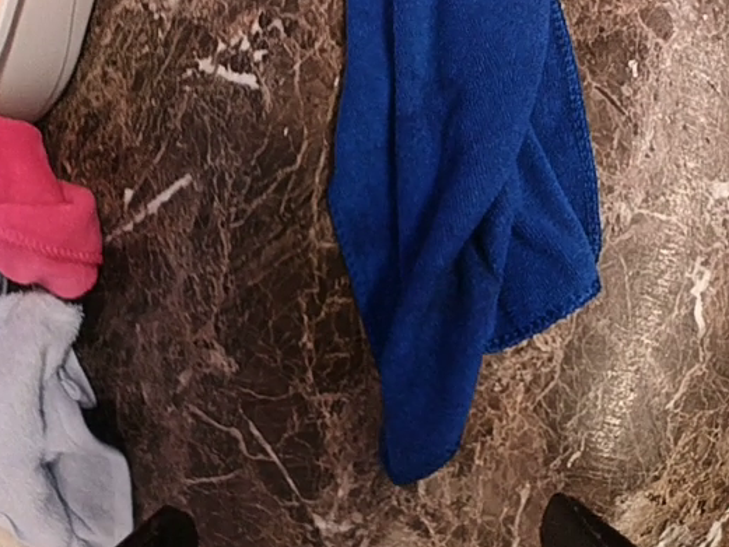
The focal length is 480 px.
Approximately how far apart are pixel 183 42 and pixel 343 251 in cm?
14.1

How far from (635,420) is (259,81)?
8.92 inches

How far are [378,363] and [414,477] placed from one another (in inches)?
2.07

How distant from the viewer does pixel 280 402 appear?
0.698 ft

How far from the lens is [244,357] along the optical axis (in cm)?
21.6

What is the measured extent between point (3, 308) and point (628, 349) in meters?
0.321

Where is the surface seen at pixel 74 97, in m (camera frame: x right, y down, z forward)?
(-0.173, -0.106, 0.238)

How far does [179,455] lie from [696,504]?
0.259 metres

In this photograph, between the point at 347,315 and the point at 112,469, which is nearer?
the point at 347,315

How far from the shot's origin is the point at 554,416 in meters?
0.184

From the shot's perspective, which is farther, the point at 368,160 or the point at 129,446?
the point at 129,446

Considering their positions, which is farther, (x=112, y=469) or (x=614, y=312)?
(x=112, y=469)

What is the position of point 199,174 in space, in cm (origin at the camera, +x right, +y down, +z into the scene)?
(-7.9, -4.8, 21.8)

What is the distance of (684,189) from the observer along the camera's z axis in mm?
168

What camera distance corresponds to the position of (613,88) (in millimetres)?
173

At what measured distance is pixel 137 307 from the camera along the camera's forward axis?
230 mm

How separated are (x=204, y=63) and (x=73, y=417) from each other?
196mm

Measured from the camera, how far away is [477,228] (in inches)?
7.01

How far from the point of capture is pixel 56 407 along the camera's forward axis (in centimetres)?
21.3

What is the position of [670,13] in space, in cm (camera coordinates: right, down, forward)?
(13.8, -11.7, 16.3)

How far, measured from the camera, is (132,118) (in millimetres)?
227
